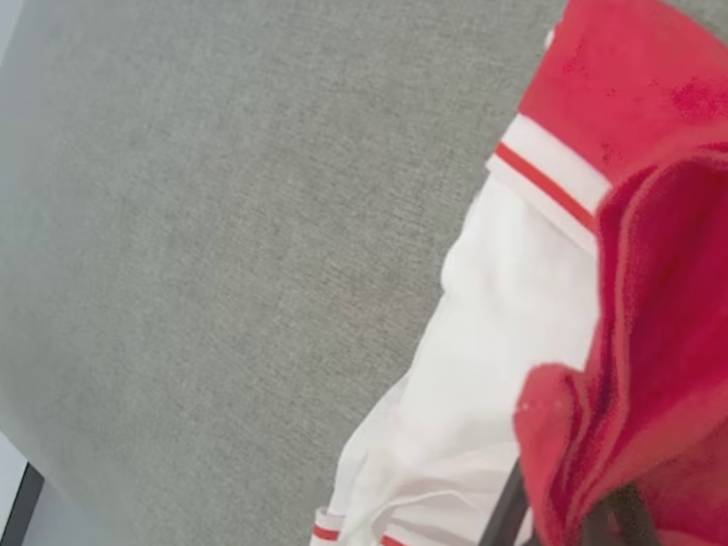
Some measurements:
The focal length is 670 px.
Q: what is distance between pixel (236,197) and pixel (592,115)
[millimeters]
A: The distance is about 168 mm.
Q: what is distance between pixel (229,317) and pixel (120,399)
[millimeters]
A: The distance is about 87 mm.
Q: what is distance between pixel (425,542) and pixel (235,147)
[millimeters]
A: The distance is about 187 mm.
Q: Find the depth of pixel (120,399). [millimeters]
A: That's 339 mm.
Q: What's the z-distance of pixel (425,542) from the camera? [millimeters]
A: I'd say 181 mm.
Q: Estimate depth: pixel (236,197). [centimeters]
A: That's 29.7 cm.
